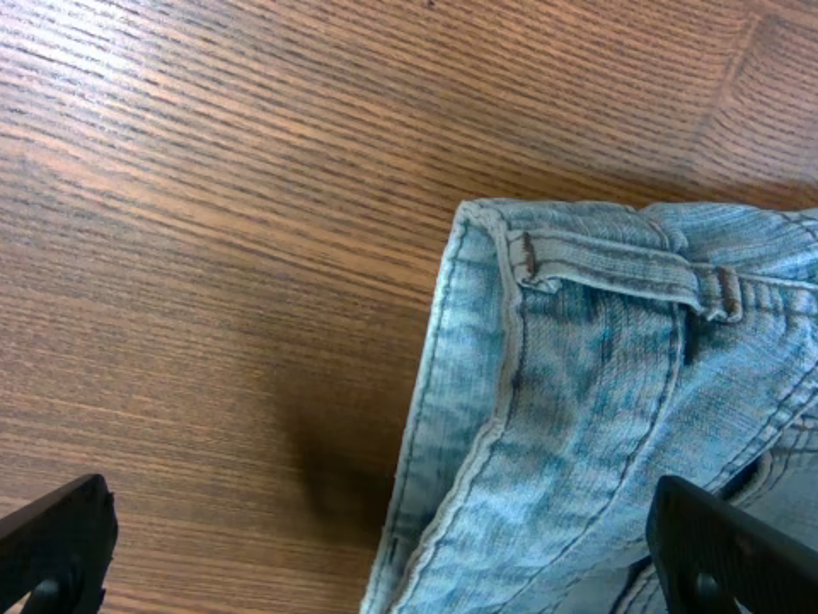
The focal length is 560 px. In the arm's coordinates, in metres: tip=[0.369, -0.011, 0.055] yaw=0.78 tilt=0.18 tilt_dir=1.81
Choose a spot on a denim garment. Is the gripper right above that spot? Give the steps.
Denim garment: at (735, 394)
Spot straight below the gripper: (363, 354)
Error right in the image ≈ 0.095 m
Error up in the image ≈ -0.002 m
Image right, in the arm's axes = (cos(yaw), sin(yaw)) = (cos(0.78), sin(0.78)) = (0.711, 0.703)
Image up, in the arm's axes = (-sin(yaw), cos(yaw)) = (-0.703, 0.711)
Move = error right · image right + error up · image up = 0.095 · (0.711, 0.703) + (-0.002) · (-0.703, 0.711) = (0.069, 0.065) m
Goal = tip + move = (0.369, -0.011) + (0.069, 0.065) = (0.438, 0.054) m
Length of the move = √(0.069² + 0.065²) = 0.095 m
Lined up (within 0.02 m)? 0.095 ≥ 0.02, so no
